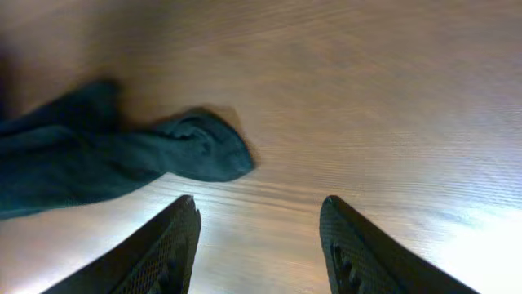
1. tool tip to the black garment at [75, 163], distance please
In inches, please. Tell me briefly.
Estimated at 14.0 in.
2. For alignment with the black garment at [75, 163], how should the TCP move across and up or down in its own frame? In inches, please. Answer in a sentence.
The gripper should go 9.8 in to the left and 3.8 in down.
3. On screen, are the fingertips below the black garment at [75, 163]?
Yes.
